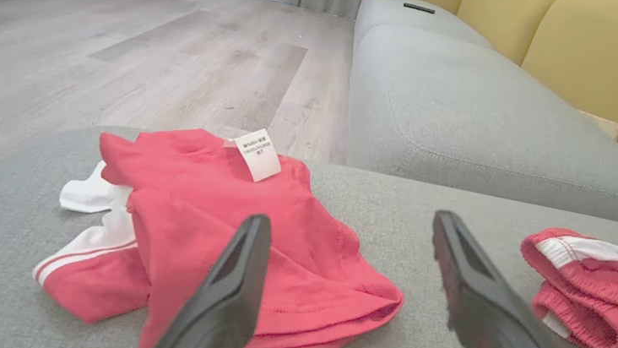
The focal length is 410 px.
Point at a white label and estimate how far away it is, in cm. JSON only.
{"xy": [260, 151], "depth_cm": 29.6}
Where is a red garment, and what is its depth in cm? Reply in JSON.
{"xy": [332, 299], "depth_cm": 24.5}
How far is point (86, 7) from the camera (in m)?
2.04
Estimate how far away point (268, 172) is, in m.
0.30
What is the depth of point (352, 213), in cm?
36.0
